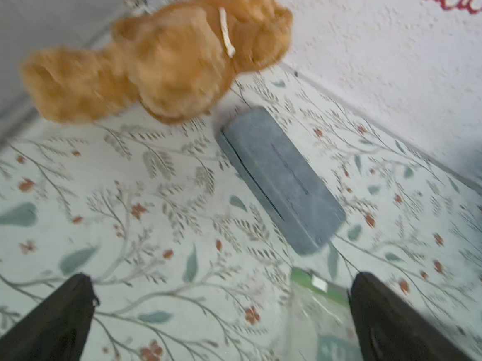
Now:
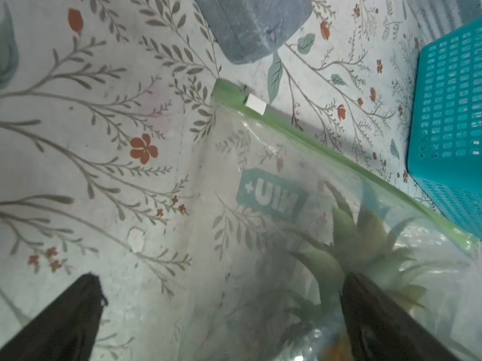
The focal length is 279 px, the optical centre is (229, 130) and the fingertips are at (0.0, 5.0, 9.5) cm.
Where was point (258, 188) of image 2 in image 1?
[333, 352]
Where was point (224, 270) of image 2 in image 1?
out of view
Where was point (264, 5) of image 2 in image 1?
[310, 223]
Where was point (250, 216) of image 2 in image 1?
out of view
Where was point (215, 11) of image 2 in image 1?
[285, 228]
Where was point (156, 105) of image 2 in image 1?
[257, 287]
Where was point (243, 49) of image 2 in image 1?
[303, 248]
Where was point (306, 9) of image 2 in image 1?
[341, 217]
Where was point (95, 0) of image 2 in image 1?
[226, 233]
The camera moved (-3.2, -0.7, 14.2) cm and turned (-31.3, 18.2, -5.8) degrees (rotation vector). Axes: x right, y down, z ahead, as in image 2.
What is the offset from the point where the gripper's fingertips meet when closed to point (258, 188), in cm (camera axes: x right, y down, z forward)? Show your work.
Match in image 1: (333, 352)
Lens distortion: small, but non-square pixels can throw off triangulation
Depth by eye ≈ 17.8 cm
Right of the camera ≈ 1.8 cm
Down from the camera ≈ 3.5 cm
From the fingertips = (right, down, depth) - fingertips = (1.8, 3.5, 17.8) - (0.0, 5.0, 9.5) = (1.8, -1.5, 8.3) cm
Is that point where the fingertips would close? no
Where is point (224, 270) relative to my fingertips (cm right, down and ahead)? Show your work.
Match in image 1: out of view, so can't triangulate
Depth by eye ≈ 15.8 cm
Right of the camera ≈ -0.3 cm
Down from the camera ≈ 7.5 cm
From the fingertips = (right, down, depth) - fingertips = (-0.3, 7.5, 15.8) - (0.0, 5.0, 9.5) = (-0.3, 2.5, 6.3) cm
Is that point where the fingertips would close? no
